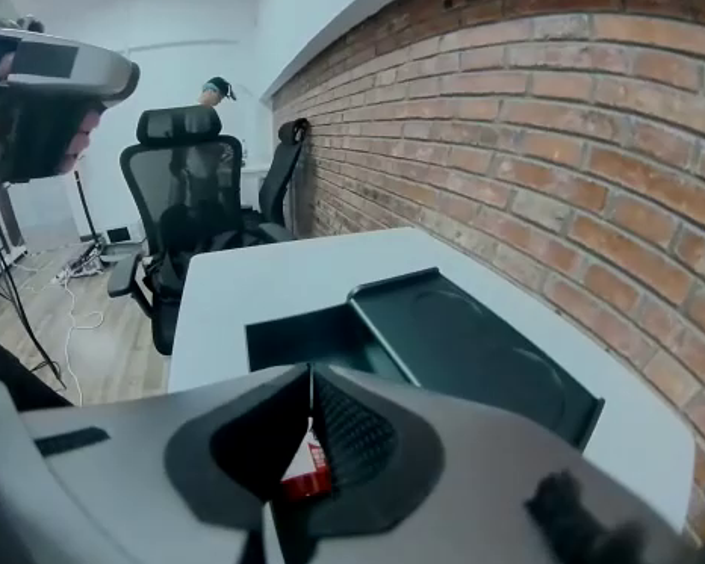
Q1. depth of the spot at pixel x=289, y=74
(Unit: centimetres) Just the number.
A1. 109

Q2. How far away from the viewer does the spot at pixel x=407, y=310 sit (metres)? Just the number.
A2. 0.25

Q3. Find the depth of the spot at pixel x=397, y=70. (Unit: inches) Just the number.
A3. 21

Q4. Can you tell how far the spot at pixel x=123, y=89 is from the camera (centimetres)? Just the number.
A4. 6

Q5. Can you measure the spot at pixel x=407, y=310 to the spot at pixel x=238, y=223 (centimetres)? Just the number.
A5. 92

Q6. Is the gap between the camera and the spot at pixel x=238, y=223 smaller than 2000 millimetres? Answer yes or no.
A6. yes

